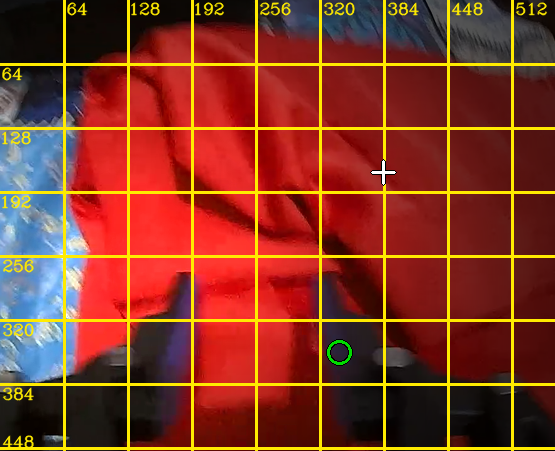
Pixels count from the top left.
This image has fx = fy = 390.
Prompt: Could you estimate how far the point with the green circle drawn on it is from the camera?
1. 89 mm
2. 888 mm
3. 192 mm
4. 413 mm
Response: 1. 89 mm

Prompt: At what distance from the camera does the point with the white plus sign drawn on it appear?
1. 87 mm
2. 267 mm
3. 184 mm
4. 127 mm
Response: 3. 184 mm

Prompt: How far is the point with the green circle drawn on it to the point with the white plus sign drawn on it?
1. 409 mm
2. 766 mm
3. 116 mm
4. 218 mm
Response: 3. 116 mm

